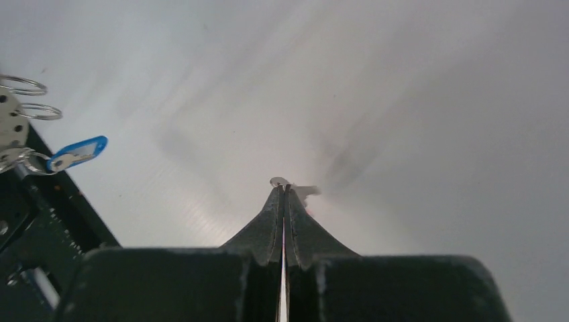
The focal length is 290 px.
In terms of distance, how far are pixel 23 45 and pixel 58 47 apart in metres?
0.050

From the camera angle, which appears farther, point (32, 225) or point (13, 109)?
point (32, 225)

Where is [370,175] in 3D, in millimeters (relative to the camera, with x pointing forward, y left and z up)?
(221, -63, -11)

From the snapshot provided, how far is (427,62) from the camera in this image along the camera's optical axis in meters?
0.220

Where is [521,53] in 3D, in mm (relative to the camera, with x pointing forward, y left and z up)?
(206, -169, 78)

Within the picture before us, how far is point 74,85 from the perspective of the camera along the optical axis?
29.9 cm

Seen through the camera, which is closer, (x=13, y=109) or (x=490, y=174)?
(x=13, y=109)

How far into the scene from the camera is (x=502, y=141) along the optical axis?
0.666 ft

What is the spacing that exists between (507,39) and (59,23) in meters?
0.427

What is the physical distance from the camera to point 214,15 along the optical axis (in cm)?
26.7

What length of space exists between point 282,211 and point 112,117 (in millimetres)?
251

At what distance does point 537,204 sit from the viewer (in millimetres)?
194

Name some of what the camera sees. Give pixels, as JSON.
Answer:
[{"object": "blue key", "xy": [77, 153]}]

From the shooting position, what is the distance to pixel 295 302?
0.056 meters

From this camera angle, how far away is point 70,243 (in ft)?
0.915

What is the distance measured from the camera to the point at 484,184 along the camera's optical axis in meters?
0.203

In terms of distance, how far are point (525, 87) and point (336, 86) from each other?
13.3 cm
